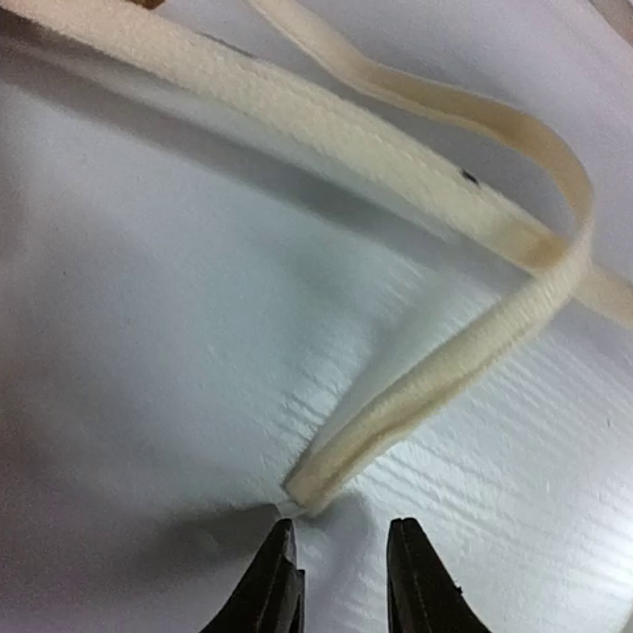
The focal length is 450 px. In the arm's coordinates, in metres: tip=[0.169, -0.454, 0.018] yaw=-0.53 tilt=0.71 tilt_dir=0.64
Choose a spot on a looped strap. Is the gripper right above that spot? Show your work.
Looped strap: pixel (443, 383)
Going straight down, the gripper lands at: (337, 529)
Error right in the picture ≈ 0.025 m
Error up in the picture ≈ 0.037 m
Picture right, in the arm's axes = (cos(yaw), sin(yaw)) = (cos(-0.53), sin(-0.53)) = (0.863, -0.506)
Picture up, in the arm's axes = (-sin(yaw), cos(yaw)) = (0.506, 0.863)
Move = error right × picture right + error up × picture up = 0.025 × (0.863, -0.506) + 0.037 × (0.506, 0.863) = (0.040, 0.019) m
Goal = tip + move = (0.169, -0.454) + (0.040, 0.019) = (0.209, -0.435) m
Distance to move = √(0.040² + 0.019²) = 0.044 m
Lined up (within 0.02 m)? 0.044 ≥ 0.02, so no
